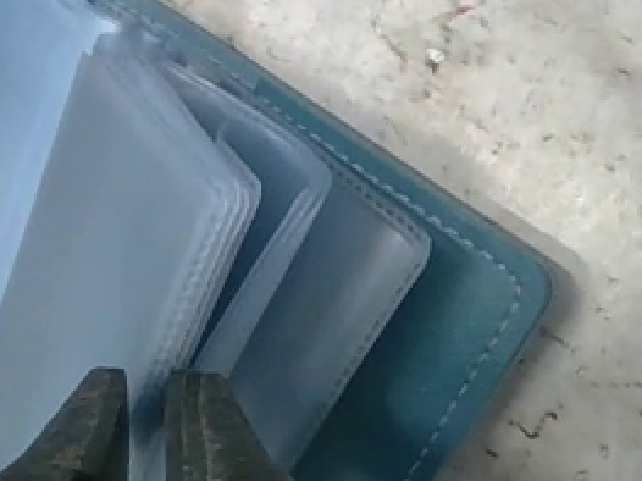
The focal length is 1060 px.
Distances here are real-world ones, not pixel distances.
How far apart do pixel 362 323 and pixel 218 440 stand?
0.053 metres

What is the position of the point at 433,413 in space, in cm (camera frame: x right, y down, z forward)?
(1.6, 2.6, 16.0)

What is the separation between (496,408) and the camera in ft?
0.530

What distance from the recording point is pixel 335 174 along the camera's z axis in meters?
0.163

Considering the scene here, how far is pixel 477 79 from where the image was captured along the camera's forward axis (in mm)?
157

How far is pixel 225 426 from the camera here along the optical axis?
0.379ft

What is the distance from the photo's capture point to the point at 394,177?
161 millimetres

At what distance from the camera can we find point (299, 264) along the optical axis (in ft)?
0.541

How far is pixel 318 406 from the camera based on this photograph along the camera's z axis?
0.538 ft

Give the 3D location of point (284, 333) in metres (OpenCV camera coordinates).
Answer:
(-0.006, 0.015, 0.167)

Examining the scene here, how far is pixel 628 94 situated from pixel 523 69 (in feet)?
0.049

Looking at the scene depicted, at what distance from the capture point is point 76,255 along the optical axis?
7.21 inches

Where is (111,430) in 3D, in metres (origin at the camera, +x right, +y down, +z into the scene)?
(-0.024, 0.022, 0.117)

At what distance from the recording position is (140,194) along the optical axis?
170 mm
